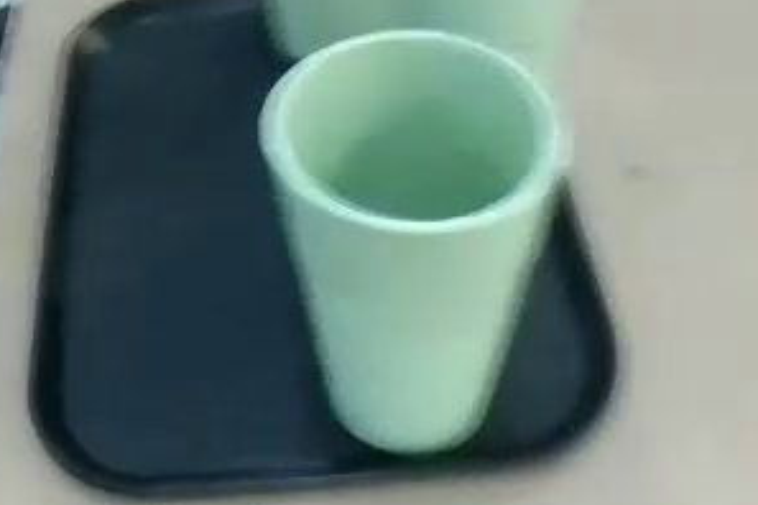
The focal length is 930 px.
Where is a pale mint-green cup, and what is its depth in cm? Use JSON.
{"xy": [414, 146], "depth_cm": 32.4}
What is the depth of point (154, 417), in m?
0.41
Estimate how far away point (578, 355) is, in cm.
40.1
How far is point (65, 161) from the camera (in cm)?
48.7
